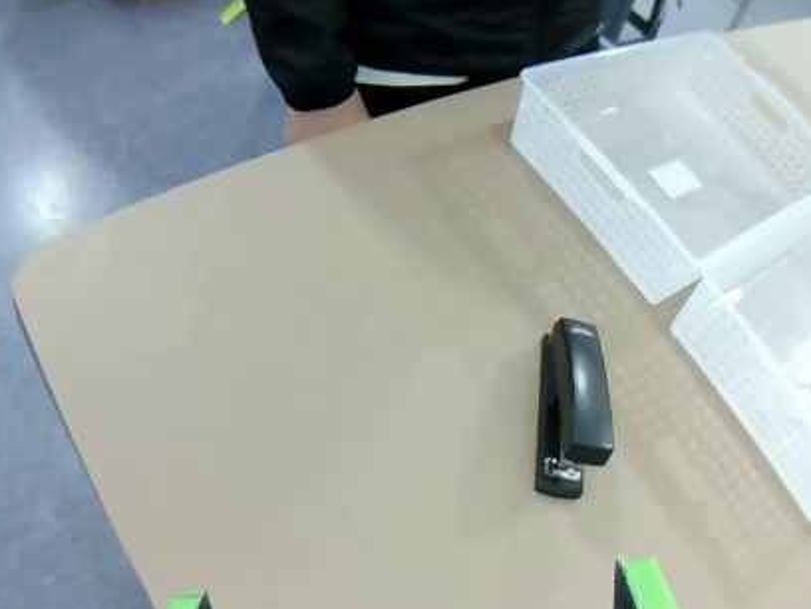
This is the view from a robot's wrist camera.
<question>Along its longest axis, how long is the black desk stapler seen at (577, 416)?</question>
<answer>about 11.8 centimeters</answer>
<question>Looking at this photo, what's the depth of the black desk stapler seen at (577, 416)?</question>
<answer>about 42.2 centimeters</answer>
